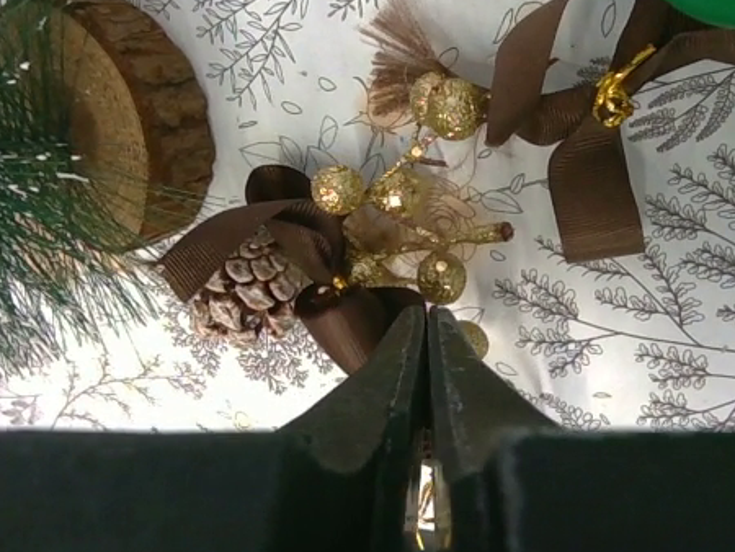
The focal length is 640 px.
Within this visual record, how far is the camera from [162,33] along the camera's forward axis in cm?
21.2

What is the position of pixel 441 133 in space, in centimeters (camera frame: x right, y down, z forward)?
(1.8, -3.5, 15.6)

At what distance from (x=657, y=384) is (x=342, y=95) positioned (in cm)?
12.3

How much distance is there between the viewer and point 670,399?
0.564 ft

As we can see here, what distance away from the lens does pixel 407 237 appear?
18.4cm

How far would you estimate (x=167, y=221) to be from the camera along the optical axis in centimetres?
22.1

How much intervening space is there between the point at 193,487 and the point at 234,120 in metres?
0.193

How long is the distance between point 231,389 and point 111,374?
0.070 metres

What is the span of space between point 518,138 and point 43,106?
0.140 metres

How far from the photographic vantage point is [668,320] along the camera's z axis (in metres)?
0.165

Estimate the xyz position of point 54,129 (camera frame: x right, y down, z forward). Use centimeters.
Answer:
(-9.4, -4.4, 20.0)

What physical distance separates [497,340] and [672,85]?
0.288 feet

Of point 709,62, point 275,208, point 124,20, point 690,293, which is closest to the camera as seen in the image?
point 709,62

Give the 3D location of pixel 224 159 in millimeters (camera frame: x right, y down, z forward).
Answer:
(-48, -40, 221)

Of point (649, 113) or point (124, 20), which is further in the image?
point (124, 20)

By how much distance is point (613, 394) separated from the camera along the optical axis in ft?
0.591

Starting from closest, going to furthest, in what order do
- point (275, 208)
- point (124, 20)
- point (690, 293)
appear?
point (690, 293) < point (275, 208) < point (124, 20)

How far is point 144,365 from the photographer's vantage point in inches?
11.16

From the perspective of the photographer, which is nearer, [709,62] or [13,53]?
[709,62]

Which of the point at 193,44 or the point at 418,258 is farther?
the point at 193,44

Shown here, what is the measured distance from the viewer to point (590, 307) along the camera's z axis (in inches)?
6.86

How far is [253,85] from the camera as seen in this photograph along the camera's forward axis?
0.204 m

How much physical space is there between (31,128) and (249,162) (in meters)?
0.063
